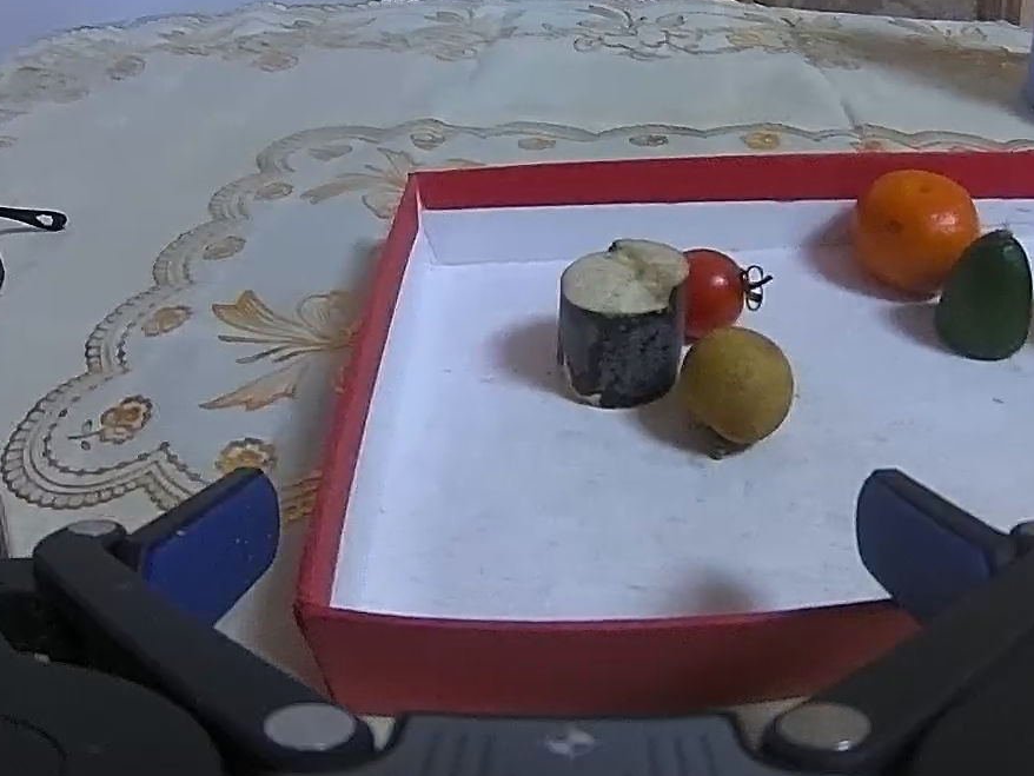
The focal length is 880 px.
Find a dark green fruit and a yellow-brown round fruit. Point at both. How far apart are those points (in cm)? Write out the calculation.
Dark green fruit: at (982, 317), depth ~ 24.0 cm
Yellow-brown round fruit: at (734, 380), depth ~ 20.6 cm
Offset across the image ~ 8.4 cm
Depth offset = 24.0 - 20.6 = 3.4 cm
Distance = sqrt(offset across the image**2 + depth offset**2) = sqrt(8.4**2 + 3.4**2) = 9.1 cm
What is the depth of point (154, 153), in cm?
41.9
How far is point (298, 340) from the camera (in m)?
0.267
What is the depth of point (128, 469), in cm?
21.1
